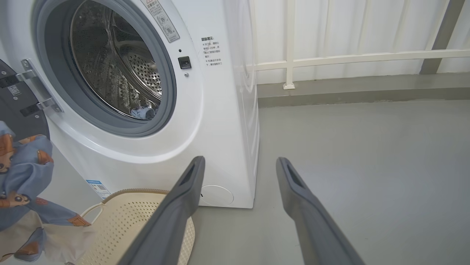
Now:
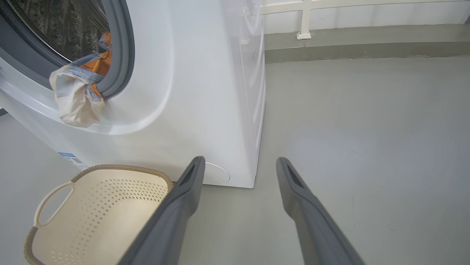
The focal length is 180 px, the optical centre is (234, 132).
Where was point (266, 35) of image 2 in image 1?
[258, 85]
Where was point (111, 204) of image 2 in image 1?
[129, 226]
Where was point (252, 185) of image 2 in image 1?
[251, 206]
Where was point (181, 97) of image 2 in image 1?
[203, 134]
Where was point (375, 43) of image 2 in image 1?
[346, 92]
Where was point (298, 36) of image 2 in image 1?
[284, 87]
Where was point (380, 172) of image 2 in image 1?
[354, 193]
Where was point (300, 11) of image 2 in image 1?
[285, 68]
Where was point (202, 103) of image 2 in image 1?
[217, 139]
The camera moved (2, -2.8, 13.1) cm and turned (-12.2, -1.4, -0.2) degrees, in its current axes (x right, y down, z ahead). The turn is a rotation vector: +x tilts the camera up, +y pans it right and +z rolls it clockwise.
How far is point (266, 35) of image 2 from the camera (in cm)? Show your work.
Same point in image 1: (258, 85)
Lens distortion: small
Corrected for the turn = (258, 85) rotated by (12.2, 1.4, 0.2) degrees = (265, 41)
Disparity in y = 41 - 35 = 6 px, too small to triangulate
Estimated depth ≈ 99.8 cm
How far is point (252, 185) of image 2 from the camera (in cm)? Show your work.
Same point in image 1: (251, 206)
Lens distortion: small
Corrected for the turn = (251, 206) rotated by (12.2, 1.4, 0.2) degrees = (254, 164)
Disparity in y = 164 - 185 = -21 px
Pixels from centre = 164 - 132 = 32 px
Depth = (focal length · move down - pixels from centre · move ahead) / disparity = (180 · (-2.8) - 32 · 13.1) / (-21) = (-504 - 419.2) / (-21) = -923.2 / (-21) = 44.0 cm
